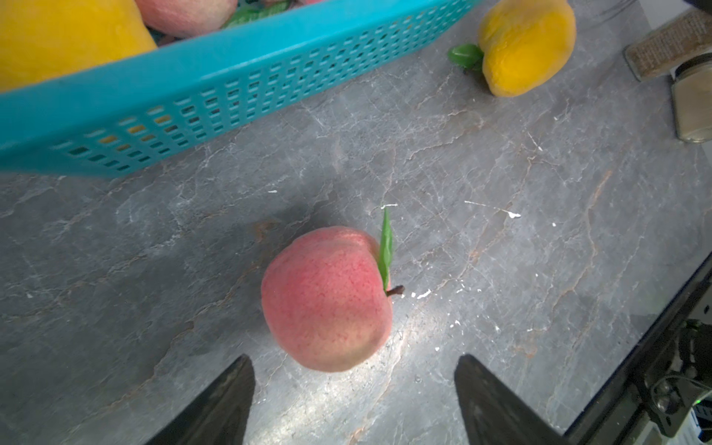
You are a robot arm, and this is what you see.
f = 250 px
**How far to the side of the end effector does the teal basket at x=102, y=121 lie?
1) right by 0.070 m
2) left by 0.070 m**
2)

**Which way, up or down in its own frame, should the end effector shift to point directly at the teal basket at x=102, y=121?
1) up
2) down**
1)

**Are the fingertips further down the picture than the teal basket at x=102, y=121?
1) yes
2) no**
1)

